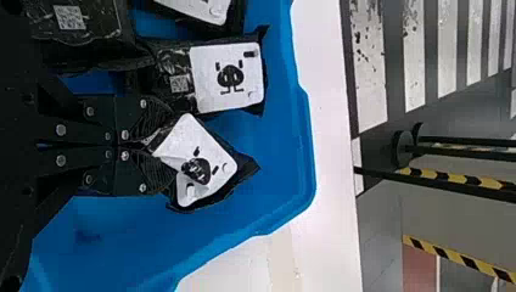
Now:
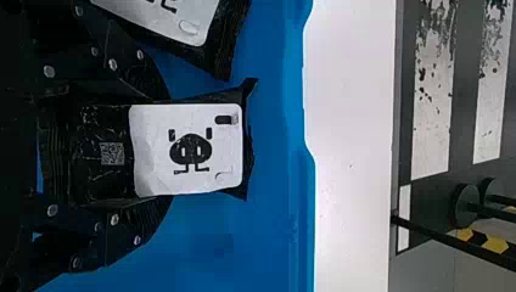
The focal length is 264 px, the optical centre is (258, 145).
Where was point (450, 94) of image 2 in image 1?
[383, 53]
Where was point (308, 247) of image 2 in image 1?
[309, 149]
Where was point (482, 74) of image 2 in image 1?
[405, 33]
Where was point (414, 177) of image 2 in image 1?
[361, 130]
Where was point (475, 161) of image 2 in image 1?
[407, 109]
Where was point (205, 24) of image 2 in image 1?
[224, 9]
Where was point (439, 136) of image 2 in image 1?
[378, 92]
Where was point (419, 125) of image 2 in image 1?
[360, 84]
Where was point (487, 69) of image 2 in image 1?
[409, 28]
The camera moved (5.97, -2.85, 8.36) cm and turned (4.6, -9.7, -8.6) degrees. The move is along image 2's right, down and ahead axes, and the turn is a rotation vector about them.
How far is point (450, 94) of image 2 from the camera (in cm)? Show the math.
Same point in image 1: (383, 53)
Lens distortion: small
Corrected for the turn = (383, 53) rotated by (-4.6, 9.7, 8.6) degrees = (452, 92)
Shift in x = 452 − 450 = 2 px, too small to triangulate
Depth ≈ 167.6 cm
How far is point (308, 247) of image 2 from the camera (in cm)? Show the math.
Same point in image 1: (309, 149)
Lens distortion: small
Corrected for the turn = (309, 149) rotated by (-4.6, 9.7, 8.6) degrees = (355, 182)
Shift in y = 182 − 247 = -65 px
Pixels from centre = 182 − 145 = 37 px
Depth = (focal length × move down − pixels from centre × move ahead) ÷ shift = (264 × (-2.85) − 37 × 8.36) ÷ (-65) = (-752.4 − 309.32) ÷ (-65) = -1061.72 ÷ (-65) = 16.3 cm
